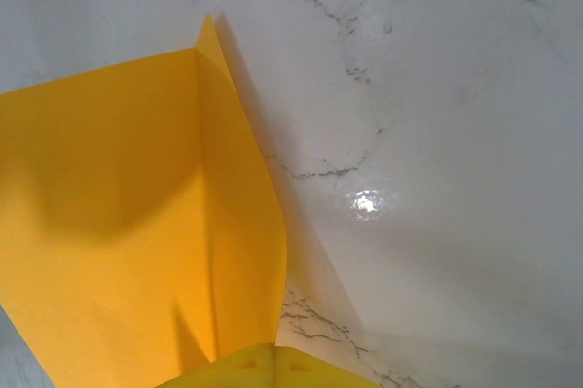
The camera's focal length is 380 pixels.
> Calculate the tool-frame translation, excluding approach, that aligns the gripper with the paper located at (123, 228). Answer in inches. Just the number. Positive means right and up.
[-1.7, 1.0]
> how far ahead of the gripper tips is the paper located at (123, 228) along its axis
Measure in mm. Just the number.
26
